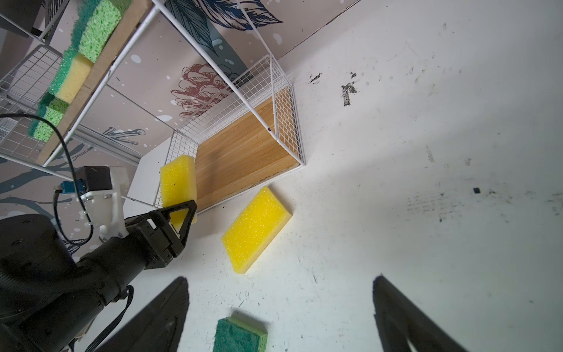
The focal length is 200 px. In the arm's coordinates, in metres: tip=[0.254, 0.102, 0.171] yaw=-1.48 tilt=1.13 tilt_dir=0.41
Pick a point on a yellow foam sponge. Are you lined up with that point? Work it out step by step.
Yellow foam sponge: pixel (264, 216)
Going straight down, the gripper lands at: (362, 297)
Error right in the image ≈ -0.116 m
Error up in the image ≈ 0.101 m
Image right, in the arm's axes = (cos(yaw), sin(yaw)) = (cos(-1.48), sin(-1.48)) = (0.091, -0.996)
Image up, in the arm's axes = (-sin(yaw), cos(yaw)) = (0.996, 0.091)
Move = error right × image right + error up × image up = -0.116 × (0.091, -0.996) + 0.101 × (0.996, 0.091) = (0.090, 0.125) m
New position = tip + move = (0.254, 0.102) + (0.090, 0.125) = (0.344, 0.227) m
Length of the move = √(0.090² + 0.125²) = 0.154 m
Lined up (within 0.02 m)? 0.154 ≥ 0.02, so no
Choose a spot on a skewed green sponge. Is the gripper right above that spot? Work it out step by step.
Skewed green sponge: pixel (108, 12)
Going straight down, the gripper lands at: (362, 297)
Error right in the image ≈ -0.100 m
Error up in the image ≈ 0.186 m
Image right, in the arm's axes = (cos(yaw), sin(yaw)) = (cos(-1.48), sin(-1.48)) = (0.091, -0.996)
Image up, in the arm's axes = (-sin(yaw), cos(yaw)) = (0.996, 0.091)
Move = error right × image right + error up × image up = -0.100 × (0.091, -0.996) + 0.186 × (0.996, 0.091) = (0.176, 0.117) m
New position = tip + move = (0.254, 0.102) + (0.176, 0.117) = (0.430, 0.219) m
Length of the move = √(0.176² + 0.117²) = 0.211 m
Lined up (within 0.02 m)? 0.211 ≥ 0.02, so no
